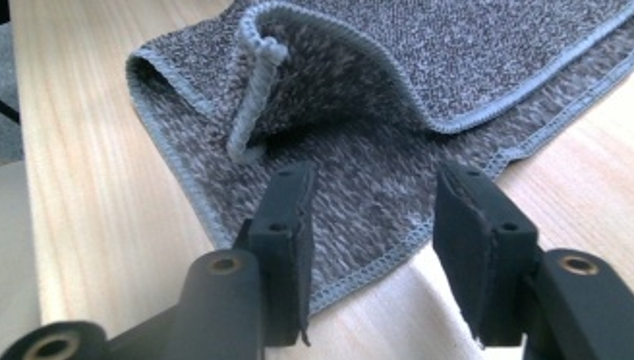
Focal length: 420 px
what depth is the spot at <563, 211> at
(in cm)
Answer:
In camera coordinates, the spot at <563, 211> has a depth of 13.3 cm.
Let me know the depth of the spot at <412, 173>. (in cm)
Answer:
As far as I can tell, the spot at <412, 173> is 14.2 cm from the camera.
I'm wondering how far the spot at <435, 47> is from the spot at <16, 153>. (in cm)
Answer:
The spot at <16, 153> and the spot at <435, 47> sit about 131.3 cm from each other.
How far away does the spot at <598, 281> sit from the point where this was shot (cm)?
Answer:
Relative to the camera, the spot at <598, 281> sits at a depth of 6.2 cm.
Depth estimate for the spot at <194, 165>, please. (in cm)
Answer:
The distance from the camera to the spot at <194, 165> is 16.1 cm.
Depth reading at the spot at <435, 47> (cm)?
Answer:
In this image, the depth of the spot at <435, 47> is roughly 17.3 cm.
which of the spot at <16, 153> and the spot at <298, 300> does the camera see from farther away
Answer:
Of the spot at <16, 153> and the spot at <298, 300>, the more distant from the viewpoint is the spot at <16, 153>.
